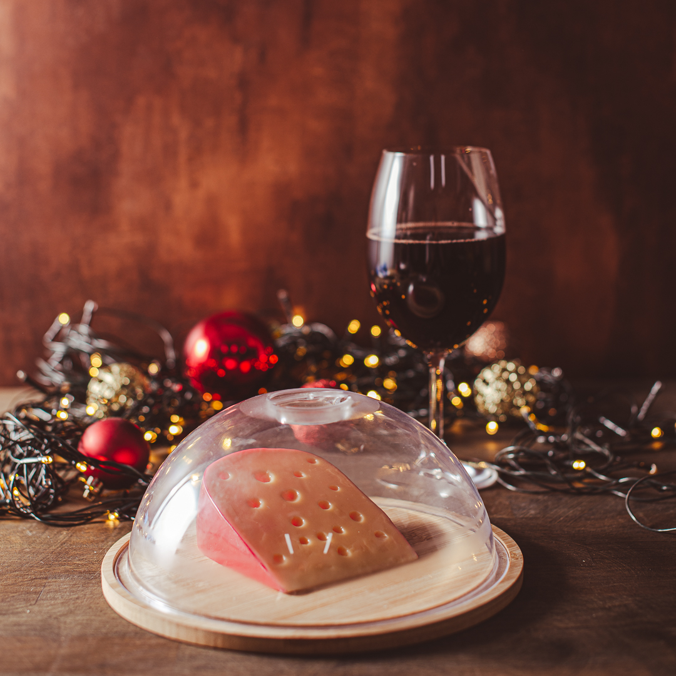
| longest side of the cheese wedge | 11.4 cm |
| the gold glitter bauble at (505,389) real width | 5.3 cm |
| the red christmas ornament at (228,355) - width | 6.9 cm |
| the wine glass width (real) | 8.6 cm |
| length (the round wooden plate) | 19.4 cm |
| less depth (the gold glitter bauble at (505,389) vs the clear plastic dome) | the clear plastic dome |
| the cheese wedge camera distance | 54.5 cm |
